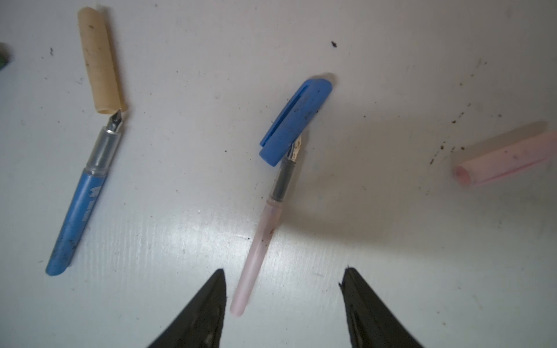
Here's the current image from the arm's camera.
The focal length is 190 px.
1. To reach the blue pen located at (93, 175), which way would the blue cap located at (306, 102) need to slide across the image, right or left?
left
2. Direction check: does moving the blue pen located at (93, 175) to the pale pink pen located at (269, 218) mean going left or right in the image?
right
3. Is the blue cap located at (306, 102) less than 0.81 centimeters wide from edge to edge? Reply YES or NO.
NO.
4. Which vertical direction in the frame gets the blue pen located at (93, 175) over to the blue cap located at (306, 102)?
up
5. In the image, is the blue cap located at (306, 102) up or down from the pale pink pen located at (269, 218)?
up
